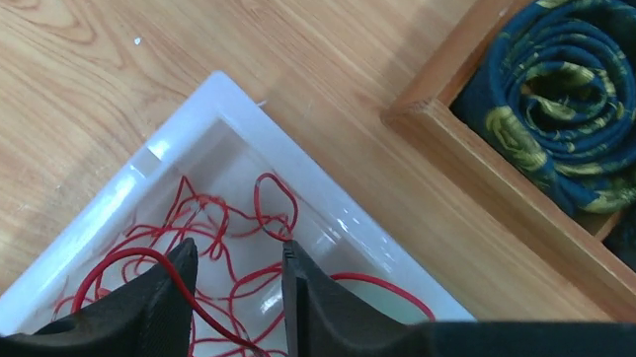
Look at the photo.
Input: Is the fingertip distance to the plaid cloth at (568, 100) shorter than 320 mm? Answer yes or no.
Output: Yes
